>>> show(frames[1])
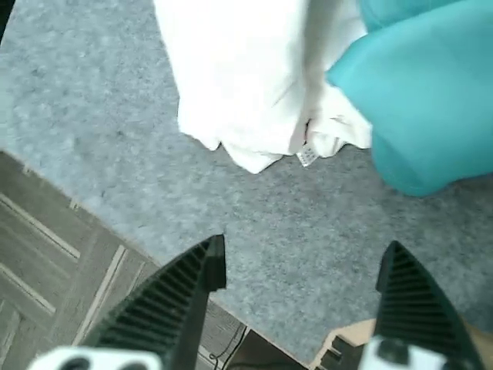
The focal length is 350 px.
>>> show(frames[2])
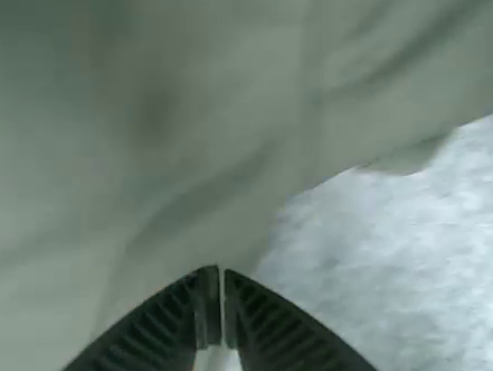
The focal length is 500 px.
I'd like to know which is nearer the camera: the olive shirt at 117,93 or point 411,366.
the olive shirt at 117,93
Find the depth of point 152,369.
0.095 m
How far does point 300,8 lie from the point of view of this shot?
0.161 m
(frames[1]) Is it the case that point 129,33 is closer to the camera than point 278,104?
no
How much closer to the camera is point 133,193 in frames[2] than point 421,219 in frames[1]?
0.047 m
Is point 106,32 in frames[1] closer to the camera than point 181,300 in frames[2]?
no
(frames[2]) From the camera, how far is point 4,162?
0.180 m
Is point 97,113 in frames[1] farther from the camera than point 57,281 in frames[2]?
yes
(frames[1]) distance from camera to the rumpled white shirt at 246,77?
0.180 m
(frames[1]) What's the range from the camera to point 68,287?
1.309 m
